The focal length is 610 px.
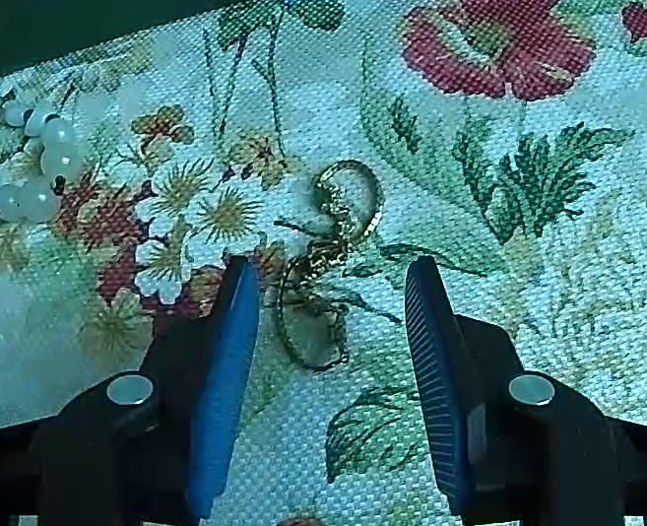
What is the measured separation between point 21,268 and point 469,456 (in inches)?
5.87

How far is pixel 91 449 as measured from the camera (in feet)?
0.237

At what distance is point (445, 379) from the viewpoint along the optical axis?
0.292 feet

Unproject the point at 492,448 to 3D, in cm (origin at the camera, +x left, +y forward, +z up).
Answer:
(-2.2, 7.7, -2.6)

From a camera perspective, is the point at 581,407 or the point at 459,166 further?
the point at 459,166

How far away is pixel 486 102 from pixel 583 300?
6.5 cm

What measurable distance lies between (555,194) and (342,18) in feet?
0.308

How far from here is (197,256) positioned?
16.5 centimetres

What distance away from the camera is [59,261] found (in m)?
0.171

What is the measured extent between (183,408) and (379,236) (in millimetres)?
87

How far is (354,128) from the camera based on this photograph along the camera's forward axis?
0.568ft

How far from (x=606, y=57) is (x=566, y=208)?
0.057 meters

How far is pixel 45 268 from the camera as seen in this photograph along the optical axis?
0.561 ft

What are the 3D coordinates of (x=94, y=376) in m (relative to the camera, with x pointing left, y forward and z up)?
(0.061, 0.155, -0.033)

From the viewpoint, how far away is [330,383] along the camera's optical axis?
14.5 centimetres

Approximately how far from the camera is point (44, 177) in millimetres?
176

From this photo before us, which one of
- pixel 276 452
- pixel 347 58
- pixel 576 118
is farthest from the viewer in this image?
pixel 347 58

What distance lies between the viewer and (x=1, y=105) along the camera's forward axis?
205 mm

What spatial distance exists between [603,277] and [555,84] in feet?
0.205

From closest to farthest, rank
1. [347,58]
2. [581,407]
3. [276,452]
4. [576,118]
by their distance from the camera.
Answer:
[581,407] < [276,452] < [576,118] < [347,58]

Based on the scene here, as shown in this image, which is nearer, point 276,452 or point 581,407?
point 581,407

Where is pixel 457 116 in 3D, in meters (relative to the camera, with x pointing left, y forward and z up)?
(-0.039, 0.169, 0.041)
